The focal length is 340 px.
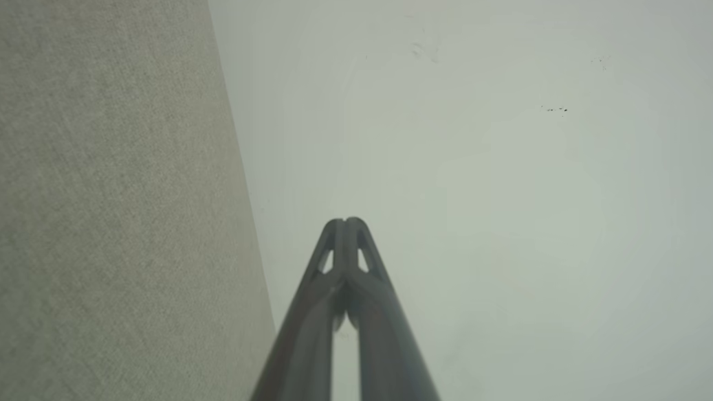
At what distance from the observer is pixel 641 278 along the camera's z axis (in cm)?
80.6

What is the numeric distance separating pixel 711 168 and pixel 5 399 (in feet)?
3.27

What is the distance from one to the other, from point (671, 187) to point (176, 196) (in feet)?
2.88

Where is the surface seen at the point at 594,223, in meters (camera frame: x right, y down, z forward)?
(0.510, 0.049, 0.714)

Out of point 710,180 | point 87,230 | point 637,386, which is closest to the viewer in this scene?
point 87,230

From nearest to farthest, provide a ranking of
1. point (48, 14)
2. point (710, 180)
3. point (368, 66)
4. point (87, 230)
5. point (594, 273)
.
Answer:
point (48, 14) < point (87, 230) < point (368, 66) < point (710, 180) < point (594, 273)

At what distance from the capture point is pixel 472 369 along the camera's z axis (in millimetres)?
1001

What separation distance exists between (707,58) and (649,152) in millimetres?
174

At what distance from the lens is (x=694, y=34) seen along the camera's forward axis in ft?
1.66

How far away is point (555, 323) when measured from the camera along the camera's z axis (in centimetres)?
89.7

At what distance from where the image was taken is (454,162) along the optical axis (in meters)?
0.64

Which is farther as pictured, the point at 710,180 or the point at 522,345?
the point at 522,345

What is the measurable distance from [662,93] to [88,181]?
2.587 ft

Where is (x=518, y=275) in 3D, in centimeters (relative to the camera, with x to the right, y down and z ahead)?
(38.5, 17.8, 80.1)

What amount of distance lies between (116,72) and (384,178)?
504 mm

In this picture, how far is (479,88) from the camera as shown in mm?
565

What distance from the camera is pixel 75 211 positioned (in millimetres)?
163

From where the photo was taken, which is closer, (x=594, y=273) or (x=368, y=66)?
(x=368, y=66)

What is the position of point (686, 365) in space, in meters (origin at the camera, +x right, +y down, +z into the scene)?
(0.910, 0.457, 0.874)

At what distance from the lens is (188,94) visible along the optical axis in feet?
0.89

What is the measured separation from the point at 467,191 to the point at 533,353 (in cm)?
57.9

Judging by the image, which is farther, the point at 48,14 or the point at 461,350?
the point at 461,350

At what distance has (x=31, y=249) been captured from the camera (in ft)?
0.46
